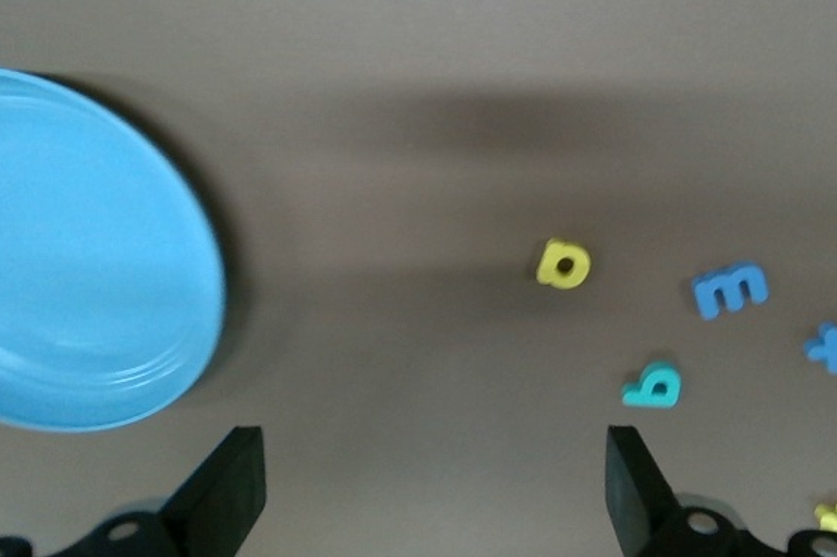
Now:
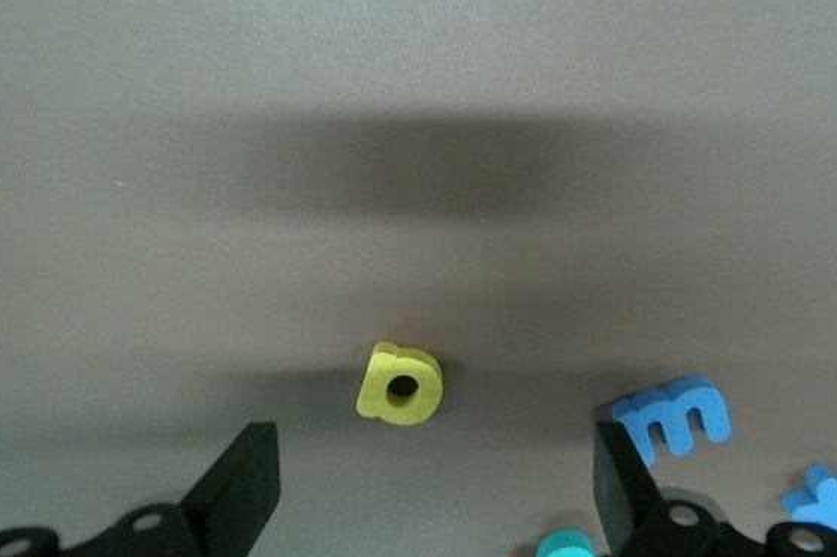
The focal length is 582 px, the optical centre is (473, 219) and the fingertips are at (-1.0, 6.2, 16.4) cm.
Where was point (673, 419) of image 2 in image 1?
[730, 288]
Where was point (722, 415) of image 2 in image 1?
[762, 285]
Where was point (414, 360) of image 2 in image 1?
[572, 247]
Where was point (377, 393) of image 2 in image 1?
[549, 269]
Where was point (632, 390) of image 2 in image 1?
[706, 267]
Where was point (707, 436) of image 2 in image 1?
[752, 299]
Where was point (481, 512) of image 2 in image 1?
[608, 348]
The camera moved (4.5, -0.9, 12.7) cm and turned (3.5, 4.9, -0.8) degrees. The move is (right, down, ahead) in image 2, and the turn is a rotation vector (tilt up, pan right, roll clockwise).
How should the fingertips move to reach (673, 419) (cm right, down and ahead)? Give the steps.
Match in image 1: (730, 288)
Lens distortion: small
Corrected for the turn = (730, 288) rotated by (-3.5, -4.9, 0.8) degrees = (673, 325)
Disparity in y = 325 - 419 = -94 px
Pixels from centre = 325 - 219 = 106 px
Depth = (focal length · move down - pixels from centre · move ahead) / disparity = (582 · (-0.9) - 106 · 12.7) / (-94) = (-523.8 - 1346.2) / (-94) = -1870 / (-94) = 19.9 cm
Right of the camera = (x - centre x) · depth / focal length = (673 - 473) · 19.9 / 582 = 6.8 cm
Down from the camera = (y - centre y) · depth / focal length = (419 - 219) · 19.9 / 582 = 6.8 cm
Offset = (right, down, depth) - fingertips = (6.8, 6.8, 19.9) - (-1.0, 6.2, 16.4) = (7.8, 0.6, 3.5) cm
If I closed now, would that point be between the fingertips? no
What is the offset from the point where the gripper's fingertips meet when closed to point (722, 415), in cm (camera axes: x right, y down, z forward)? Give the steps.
Match in image 1: (762, 285)
Lens distortion: small
Corrected for the turn = (762, 285) rotated by (-3.5, -4.9, 0.8) degrees = (703, 322)
Disparity in y = 322 - 415 = -93 px
Pixels from centre = 322 - 219 = 103 px
Depth = (focal length · move down - pixels from centre · move ahead) / disparity = (582 · (-0.9) - 103 · 12.7) / (-93) = (-523.8 - 1308.1) / (-93) = -1831.9 / (-93) = 19.7 cm
Right of the camera = (x - centre x) · depth / focal length = (722 - 473) · 19.7 / 582 = 8.4 cm
Down from the camera = (y - centre y) · depth / focal length = (415 - 219) · 19.7 / 582 = 6.6 cm
Offset = (right, down, depth) - fingertips = (8.4, 6.6, 19.7) - (-1.0, 6.2, 16.4) = (9.4, 0.4, 3.3) cm
If I closed now, would that point be between the fingertips? no
